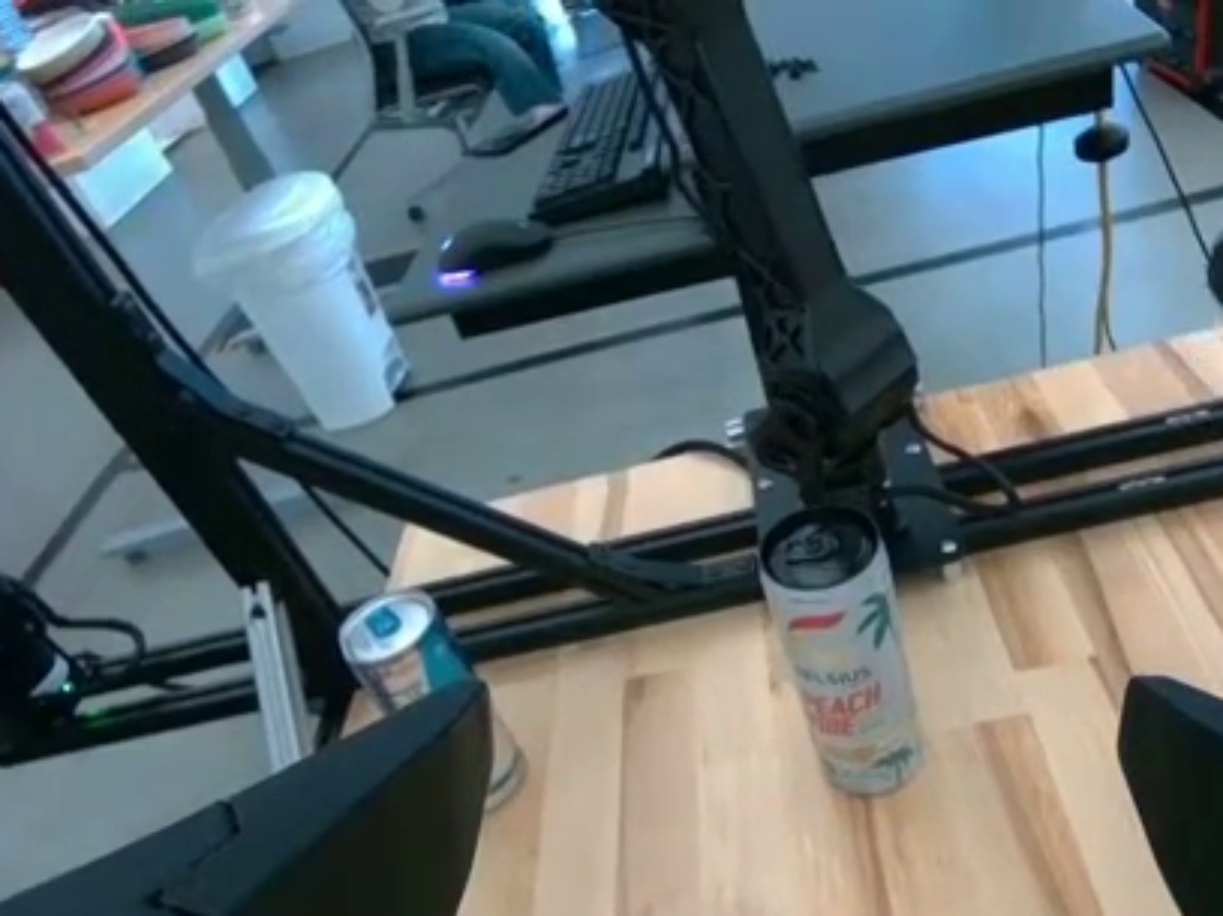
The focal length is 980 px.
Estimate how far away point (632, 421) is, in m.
2.437
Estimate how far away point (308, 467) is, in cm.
55.3
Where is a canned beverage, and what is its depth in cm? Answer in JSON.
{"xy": [824, 557], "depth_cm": 42.5}
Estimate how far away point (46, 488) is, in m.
2.937
